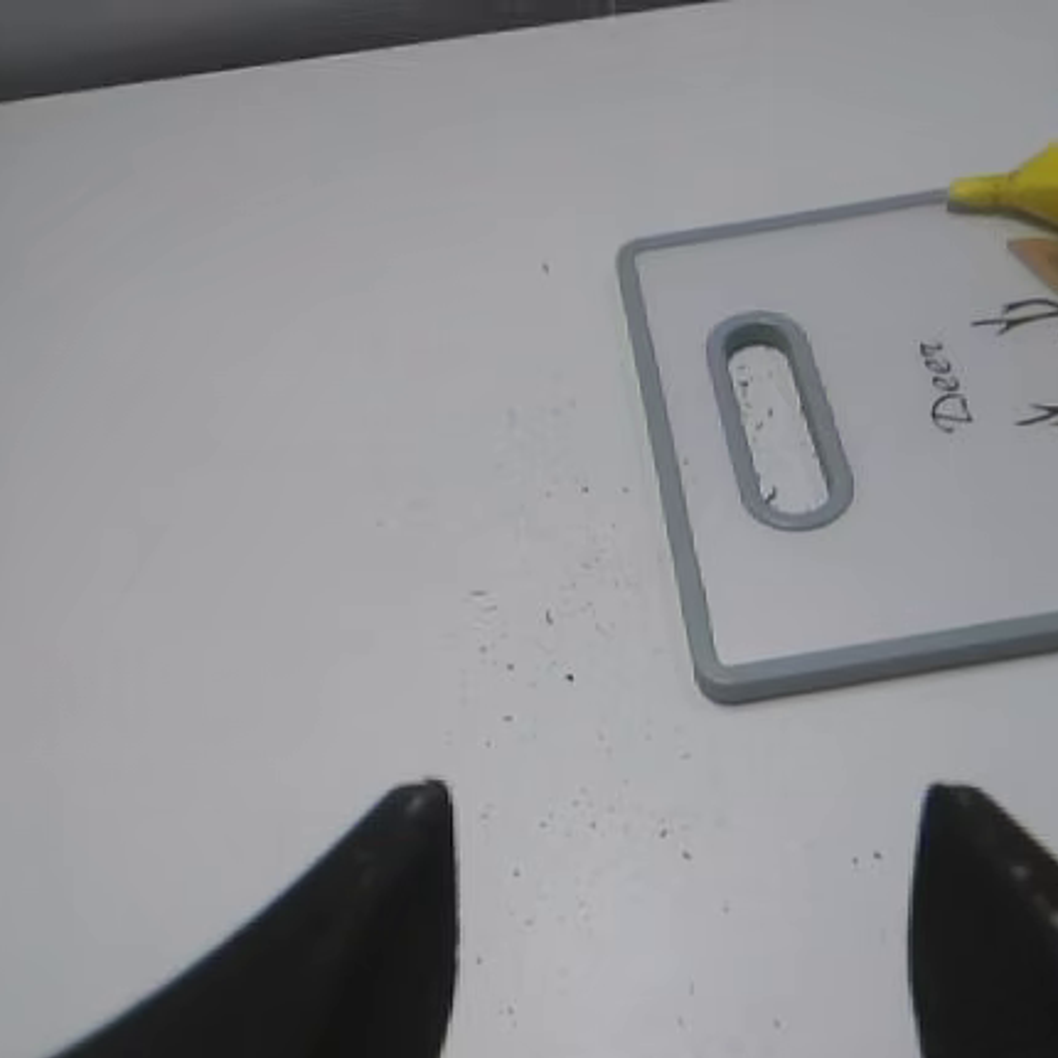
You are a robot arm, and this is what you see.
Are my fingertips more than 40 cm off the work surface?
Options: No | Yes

No

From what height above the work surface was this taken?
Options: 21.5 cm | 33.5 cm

33.5 cm

